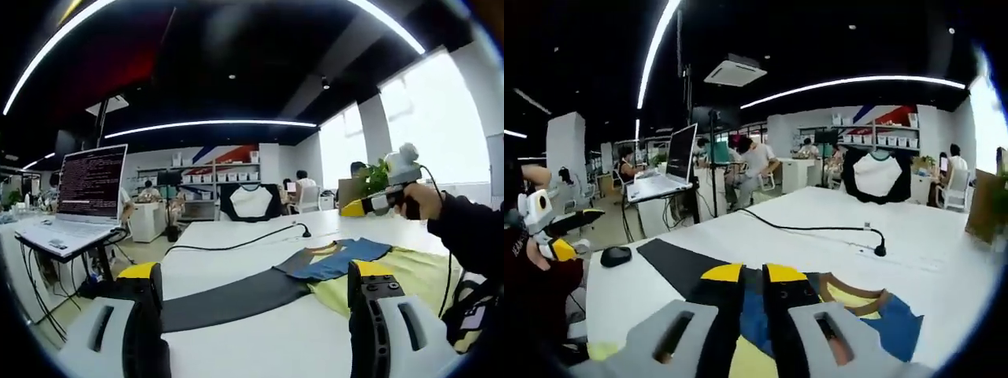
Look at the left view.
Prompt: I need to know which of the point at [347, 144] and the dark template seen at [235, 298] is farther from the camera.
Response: The point at [347, 144]

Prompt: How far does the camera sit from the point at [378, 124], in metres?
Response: Approx. 2.214m

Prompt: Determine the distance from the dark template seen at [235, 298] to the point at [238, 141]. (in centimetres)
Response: Approx. 533.0cm

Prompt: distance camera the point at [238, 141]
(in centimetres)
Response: Approx. 530.7cm

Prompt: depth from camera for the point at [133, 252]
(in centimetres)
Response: Approx. 221.5cm

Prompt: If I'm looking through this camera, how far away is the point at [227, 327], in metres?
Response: Approx. 0.193m

